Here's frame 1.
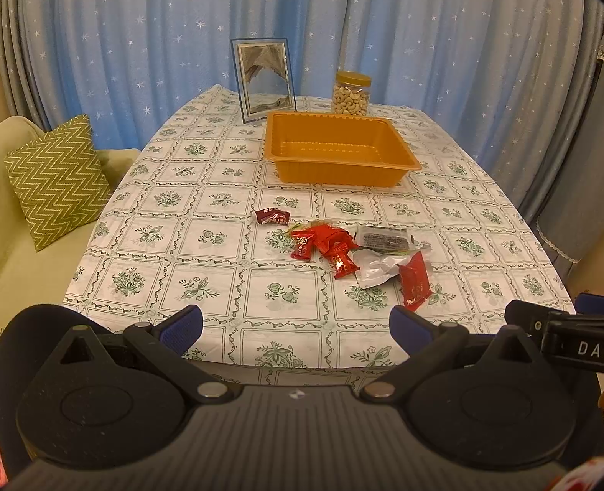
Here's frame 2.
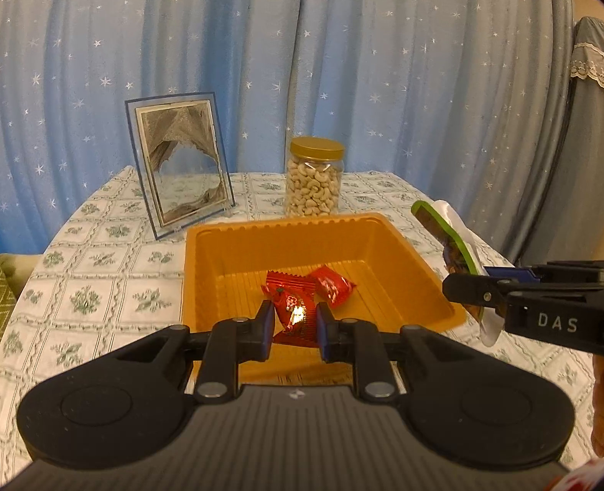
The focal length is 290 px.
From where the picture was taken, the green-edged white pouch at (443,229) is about 169 mm away.
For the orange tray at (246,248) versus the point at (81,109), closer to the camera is the orange tray at (246,248).
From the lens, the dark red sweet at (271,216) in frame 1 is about 413 mm away.
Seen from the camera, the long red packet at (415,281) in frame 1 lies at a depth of 323 mm.
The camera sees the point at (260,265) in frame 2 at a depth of 382 mm.
